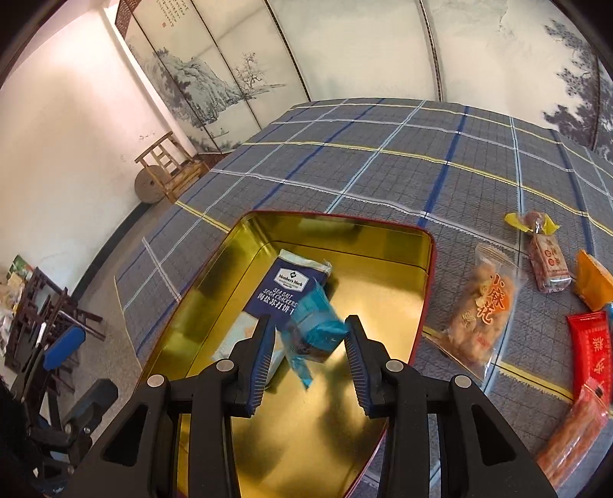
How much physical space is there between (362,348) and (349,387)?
80 millimetres

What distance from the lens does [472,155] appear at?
0.795 ft

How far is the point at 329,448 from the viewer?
0.121m

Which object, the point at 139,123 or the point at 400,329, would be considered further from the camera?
the point at 139,123

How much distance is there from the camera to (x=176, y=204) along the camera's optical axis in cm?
44.2

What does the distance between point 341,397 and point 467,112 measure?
0.525m

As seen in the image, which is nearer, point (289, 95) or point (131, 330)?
point (131, 330)

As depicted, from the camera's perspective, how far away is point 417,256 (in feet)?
0.551

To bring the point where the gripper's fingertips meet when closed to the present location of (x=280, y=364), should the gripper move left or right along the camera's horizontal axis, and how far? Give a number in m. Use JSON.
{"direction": "left", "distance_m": 0.022}

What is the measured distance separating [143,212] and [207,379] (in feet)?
10.363

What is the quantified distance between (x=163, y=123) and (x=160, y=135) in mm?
152

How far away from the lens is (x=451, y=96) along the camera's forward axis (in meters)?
0.442

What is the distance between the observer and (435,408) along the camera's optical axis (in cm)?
6.1

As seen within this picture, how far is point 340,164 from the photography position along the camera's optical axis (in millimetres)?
313

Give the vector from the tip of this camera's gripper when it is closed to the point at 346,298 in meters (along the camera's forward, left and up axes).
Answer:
(0.059, -0.030, 0.005)

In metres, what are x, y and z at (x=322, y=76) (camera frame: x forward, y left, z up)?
(0.637, -0.053, 0.635)

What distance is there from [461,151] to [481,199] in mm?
106

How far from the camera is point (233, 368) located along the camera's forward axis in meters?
0.074

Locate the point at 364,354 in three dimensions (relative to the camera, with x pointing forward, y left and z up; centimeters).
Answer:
(8.3, -2.2, -3.6)

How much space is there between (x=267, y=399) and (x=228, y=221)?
24.1cm

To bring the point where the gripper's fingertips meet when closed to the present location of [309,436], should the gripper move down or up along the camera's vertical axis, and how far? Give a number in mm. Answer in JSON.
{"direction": "down", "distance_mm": 86}

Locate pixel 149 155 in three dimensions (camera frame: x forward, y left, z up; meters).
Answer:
(1.676, 1.472, 0.969)

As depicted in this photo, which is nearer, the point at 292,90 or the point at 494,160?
the point at 494,160

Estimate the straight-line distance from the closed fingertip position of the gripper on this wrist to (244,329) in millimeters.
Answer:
75

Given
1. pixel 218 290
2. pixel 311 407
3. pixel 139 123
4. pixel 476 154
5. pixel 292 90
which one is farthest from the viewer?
pixel 139 123

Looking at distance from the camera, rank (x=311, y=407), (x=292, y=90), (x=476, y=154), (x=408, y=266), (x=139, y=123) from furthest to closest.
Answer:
(x=139, y=123)
(x=292, y=90)
(x=476, y=154)
(x=408, y=266)
(x=311, y=407)

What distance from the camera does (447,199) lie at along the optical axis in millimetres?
212
